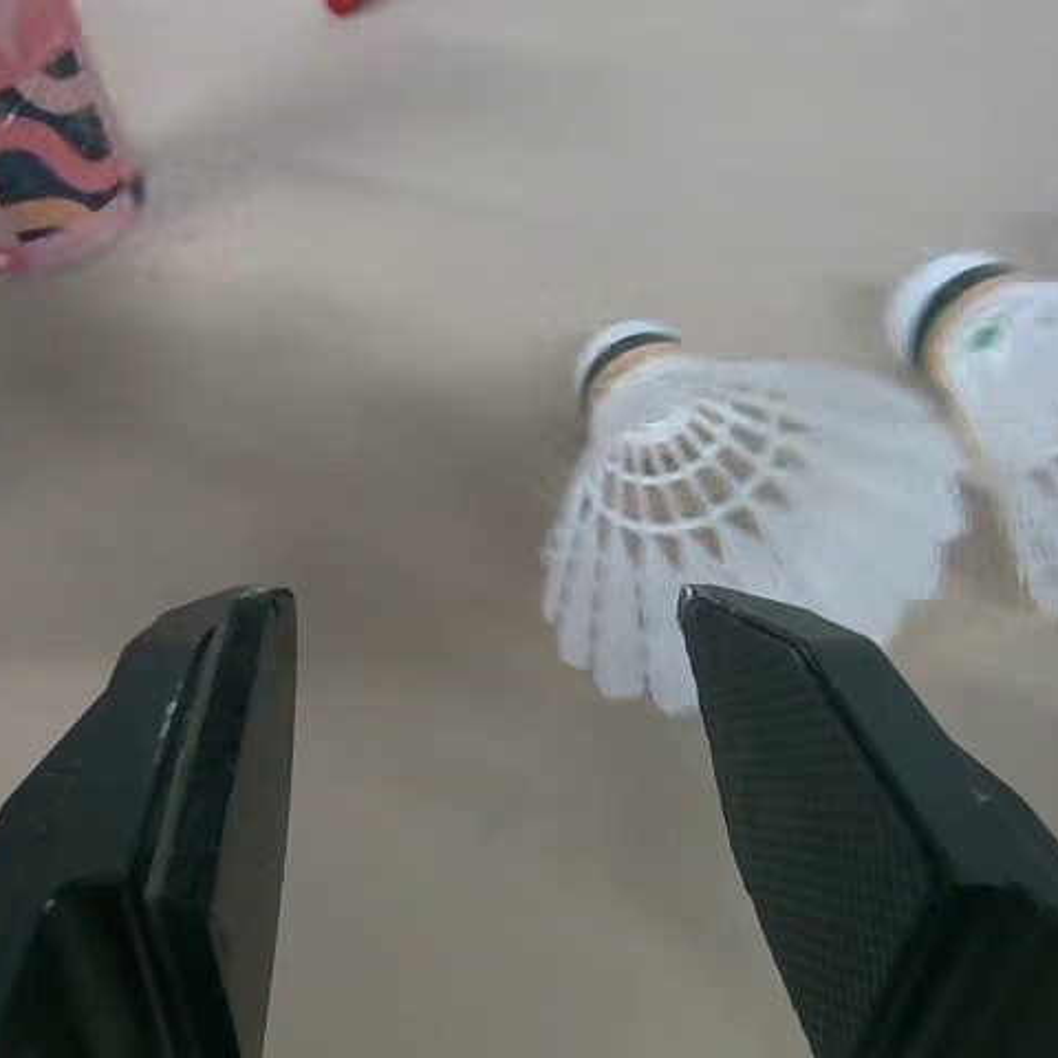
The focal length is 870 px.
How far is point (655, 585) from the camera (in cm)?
16.9
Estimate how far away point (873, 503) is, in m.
0.168
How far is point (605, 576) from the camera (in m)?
0.170
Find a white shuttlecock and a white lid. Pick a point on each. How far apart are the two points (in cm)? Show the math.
White shuttlecock: at (792, 483), depth ≈ 17.5 cm
White lid: at (931, 276), depth ≈ 18.7 cm
Gap in the image plane ≈ 5.8 cm
Depth gap = 18.7 − 17.5 = 1.2 cm
Total distance = √(gap in the image plane² + depth gap²) = √(5.8² + 1.2²) = 5.9 cm
